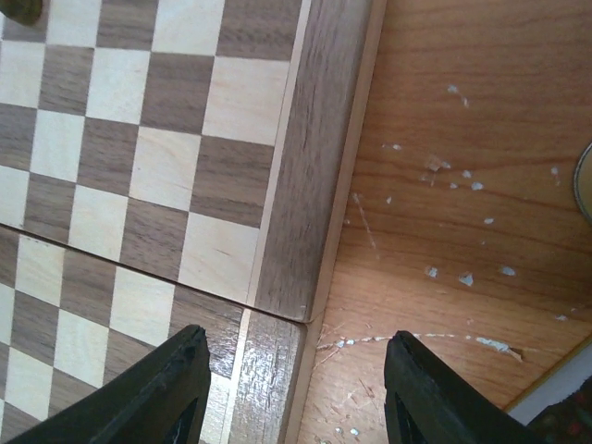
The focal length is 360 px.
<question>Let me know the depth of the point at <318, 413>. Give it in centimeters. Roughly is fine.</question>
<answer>~15 cm</answer>
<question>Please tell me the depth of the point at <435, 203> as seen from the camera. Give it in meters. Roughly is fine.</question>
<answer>~0.13 m</answer>
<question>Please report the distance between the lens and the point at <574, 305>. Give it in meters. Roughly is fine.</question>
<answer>~0.12 m</answer>
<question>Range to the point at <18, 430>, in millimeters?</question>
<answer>~180 mm</answer>
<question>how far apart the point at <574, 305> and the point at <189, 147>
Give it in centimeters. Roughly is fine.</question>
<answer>~15 cm</answer>
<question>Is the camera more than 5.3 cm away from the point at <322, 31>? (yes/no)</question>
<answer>Yes</answer>
